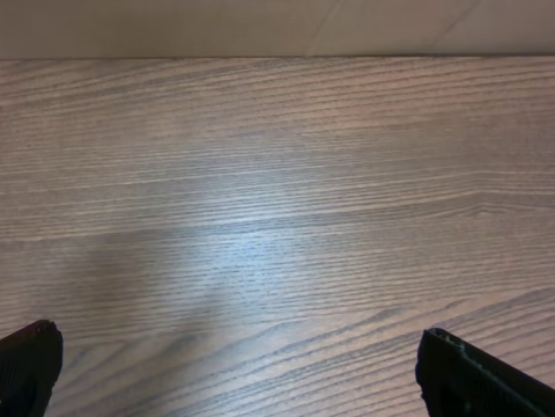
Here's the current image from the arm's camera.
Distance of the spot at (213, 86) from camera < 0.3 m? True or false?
False.
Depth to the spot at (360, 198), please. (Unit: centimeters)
37.2 cm.
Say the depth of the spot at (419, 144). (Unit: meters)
0.400 m.
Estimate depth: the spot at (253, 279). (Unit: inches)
13.1 in.
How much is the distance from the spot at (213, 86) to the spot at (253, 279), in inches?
7.4 in.
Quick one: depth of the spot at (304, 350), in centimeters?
33.2 cm.
